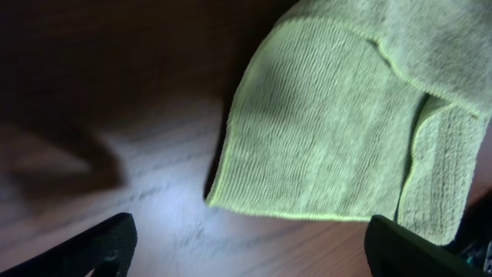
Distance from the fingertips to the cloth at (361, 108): 106 millimeters.
